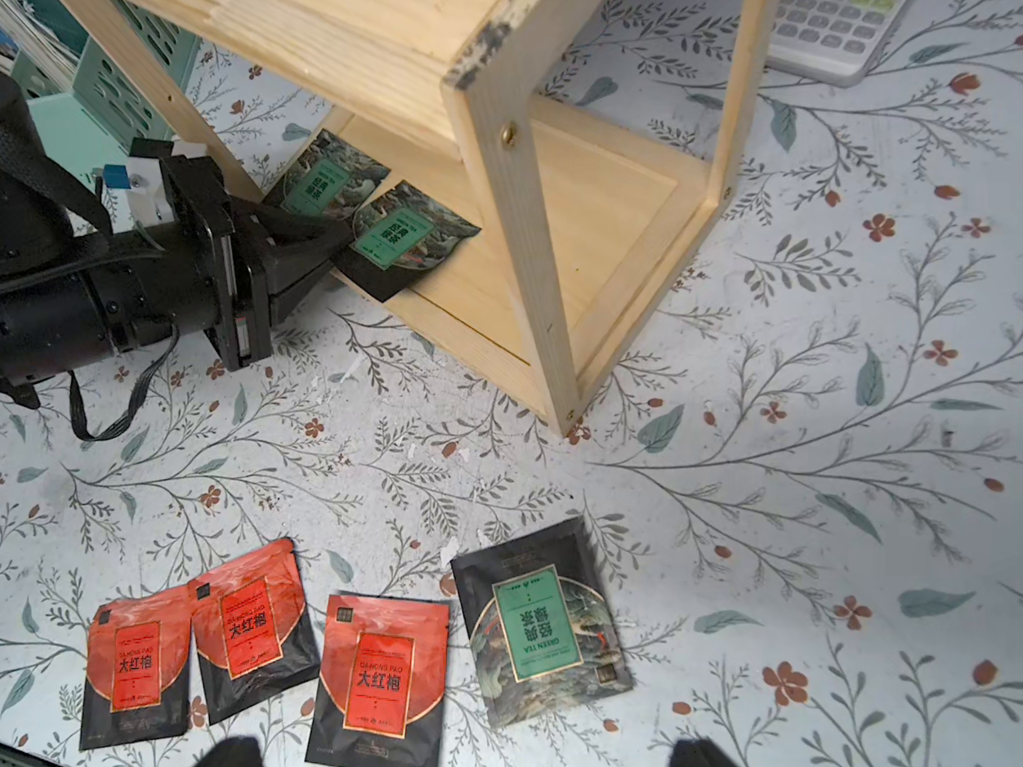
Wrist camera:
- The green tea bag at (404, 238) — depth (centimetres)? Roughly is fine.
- 38cm
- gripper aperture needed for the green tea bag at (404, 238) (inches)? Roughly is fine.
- 3in
